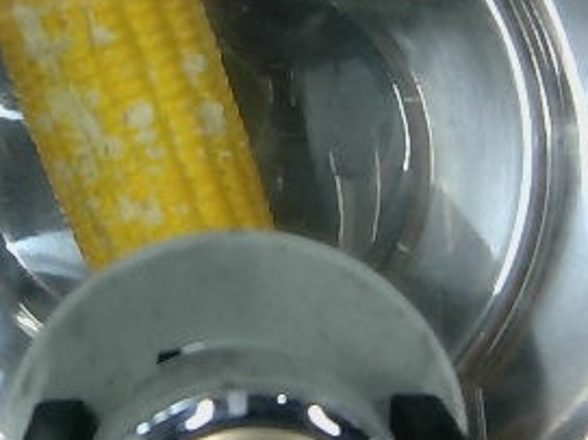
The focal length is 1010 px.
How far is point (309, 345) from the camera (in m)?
0.15
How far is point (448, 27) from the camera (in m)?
0.25
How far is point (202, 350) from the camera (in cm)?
14.9
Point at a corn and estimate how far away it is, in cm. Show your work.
Location: (96, 11)
Edge pixels: (16, 87), (210, 24)
Apparent span = √((210 − 16)² + (87 − 24)²) = 204 px
Actual span ≈ 4.7 cm
Depth = focal length × actual span ÷ apparent span = 1010 × 4.7 ÷ 204 = 23.3 cm
